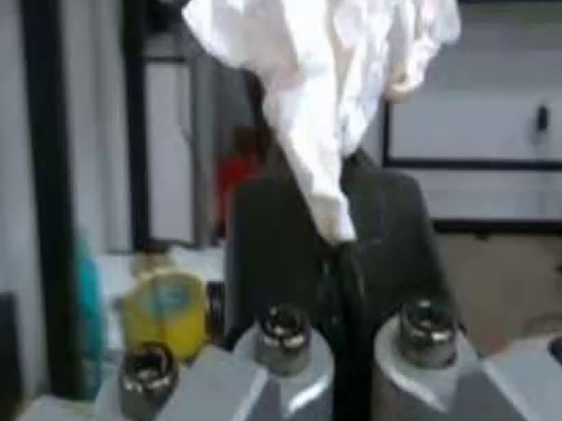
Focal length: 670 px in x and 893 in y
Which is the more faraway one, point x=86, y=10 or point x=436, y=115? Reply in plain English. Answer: Point x=436, y=115 is more distant.
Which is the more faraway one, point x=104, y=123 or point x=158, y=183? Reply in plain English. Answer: Point x=158, y=183 is more distant.
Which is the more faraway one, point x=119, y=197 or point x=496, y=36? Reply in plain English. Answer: Point x=496, y=36 is more distant.
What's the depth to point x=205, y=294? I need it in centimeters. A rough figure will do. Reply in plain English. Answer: About 103cm.
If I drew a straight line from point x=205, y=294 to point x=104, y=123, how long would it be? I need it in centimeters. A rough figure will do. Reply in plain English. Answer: roughly 42cm
